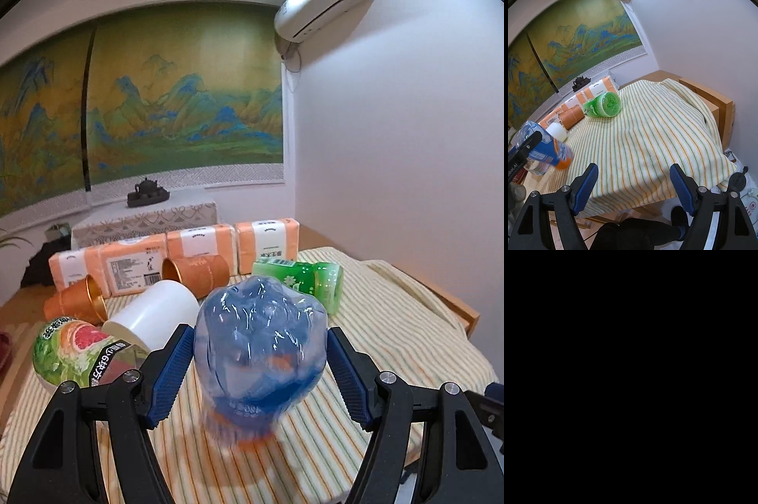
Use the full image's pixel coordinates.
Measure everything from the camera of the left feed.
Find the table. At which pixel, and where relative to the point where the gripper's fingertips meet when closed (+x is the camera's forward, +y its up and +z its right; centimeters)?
(393, 321), offset (14.1, -5.0, 18.7)

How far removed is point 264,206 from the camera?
1.873 meters

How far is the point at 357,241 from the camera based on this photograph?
4.023 ft

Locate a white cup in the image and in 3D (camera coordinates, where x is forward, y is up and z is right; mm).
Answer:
(153, 316), at (206, -59, -93)

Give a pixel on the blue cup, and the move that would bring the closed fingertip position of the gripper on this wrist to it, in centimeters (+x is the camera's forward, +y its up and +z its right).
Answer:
(260, 348), offset (-5.0, 0.8, -0.1)

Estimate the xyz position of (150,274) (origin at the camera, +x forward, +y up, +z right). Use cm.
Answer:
(36.4, -3.6, -16.7)

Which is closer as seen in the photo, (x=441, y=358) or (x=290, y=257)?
(x=441, y=358)

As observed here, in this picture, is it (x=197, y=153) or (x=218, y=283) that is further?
(x=197, y=153)

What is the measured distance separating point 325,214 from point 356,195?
0.359 m

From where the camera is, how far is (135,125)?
137.6cm

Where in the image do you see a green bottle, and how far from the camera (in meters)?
(297,276), 0.296 meters

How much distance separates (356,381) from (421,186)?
981mm

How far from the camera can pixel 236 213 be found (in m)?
1.821

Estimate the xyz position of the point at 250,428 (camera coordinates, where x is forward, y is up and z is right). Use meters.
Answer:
(0.090, -0.083, -0.001)

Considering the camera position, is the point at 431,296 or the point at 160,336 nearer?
the point at 160,336

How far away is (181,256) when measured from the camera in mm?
375

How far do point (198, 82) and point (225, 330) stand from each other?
1.853 metres

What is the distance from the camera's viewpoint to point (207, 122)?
152.6 centimetres

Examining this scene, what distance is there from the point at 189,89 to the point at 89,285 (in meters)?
1.668

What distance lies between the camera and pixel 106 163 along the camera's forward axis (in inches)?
55.37

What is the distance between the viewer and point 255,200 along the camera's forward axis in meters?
1.832
